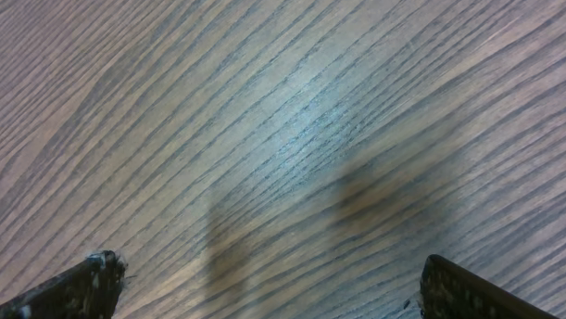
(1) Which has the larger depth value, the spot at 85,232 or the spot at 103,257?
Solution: the spot at 85,232
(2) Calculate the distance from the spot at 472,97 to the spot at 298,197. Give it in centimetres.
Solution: around 9 centimetres
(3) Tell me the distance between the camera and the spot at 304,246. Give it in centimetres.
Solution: around 15 centimetres
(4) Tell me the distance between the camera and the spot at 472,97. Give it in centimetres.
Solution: around 14 centimetres
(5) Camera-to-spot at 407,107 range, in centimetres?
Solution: around 14 centimetres
